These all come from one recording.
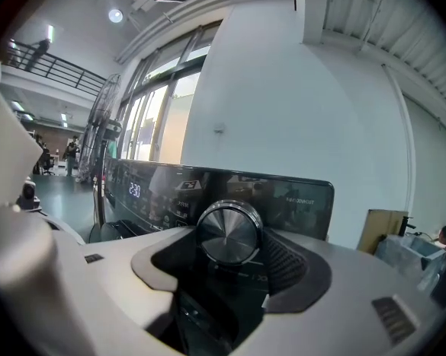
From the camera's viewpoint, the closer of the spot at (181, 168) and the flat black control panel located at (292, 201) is the flat black control panel located at (292, 201).
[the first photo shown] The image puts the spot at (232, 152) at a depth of 37.5 inches.
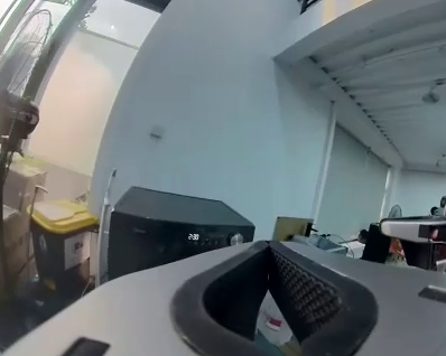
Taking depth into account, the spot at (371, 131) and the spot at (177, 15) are 140.8 inches apart.
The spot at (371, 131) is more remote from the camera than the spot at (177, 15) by 47.5 inches.
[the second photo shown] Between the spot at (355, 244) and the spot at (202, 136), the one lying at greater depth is the spot at (355, 244).
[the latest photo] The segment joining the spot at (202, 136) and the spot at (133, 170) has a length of 23.8 inches.
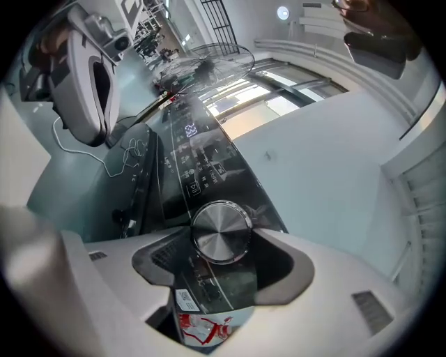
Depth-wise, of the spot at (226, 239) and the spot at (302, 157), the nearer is the spot at (226, 239).
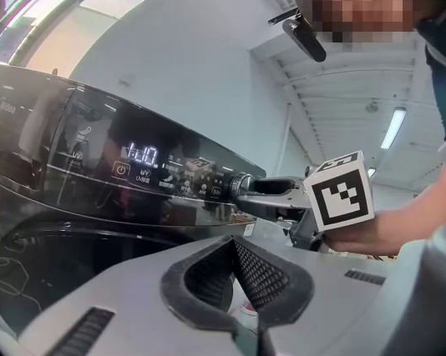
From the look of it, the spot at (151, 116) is 5.1 inches from the camera.
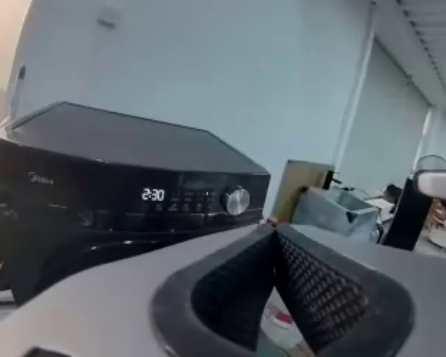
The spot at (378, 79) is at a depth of 81.6 inches.
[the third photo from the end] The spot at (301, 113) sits 40.2 inches from the camera.
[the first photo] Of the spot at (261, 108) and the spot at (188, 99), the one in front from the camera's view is the spot at (261, 108).
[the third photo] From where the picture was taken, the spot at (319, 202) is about 27.0 inches away.
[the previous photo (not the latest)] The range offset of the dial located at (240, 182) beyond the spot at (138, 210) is 3.5 inches.
